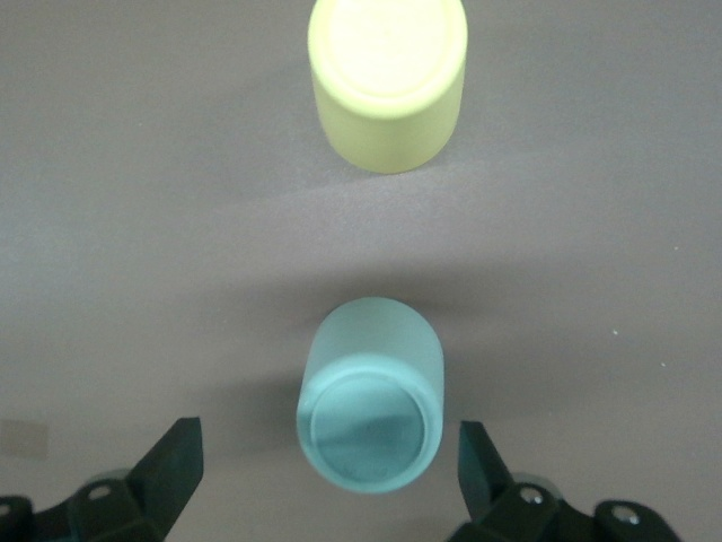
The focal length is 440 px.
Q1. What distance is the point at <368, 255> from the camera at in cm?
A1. approx. 24 centimeters

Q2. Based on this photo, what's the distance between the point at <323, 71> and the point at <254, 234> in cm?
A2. approx. 11 centimeters

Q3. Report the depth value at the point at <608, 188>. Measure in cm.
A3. approx. 23 centimeters

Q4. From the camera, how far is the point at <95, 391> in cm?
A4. approx. 26 centimeters

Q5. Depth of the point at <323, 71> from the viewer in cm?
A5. approx. 15 centimeters

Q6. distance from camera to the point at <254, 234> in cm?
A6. approx. 24 centimeters

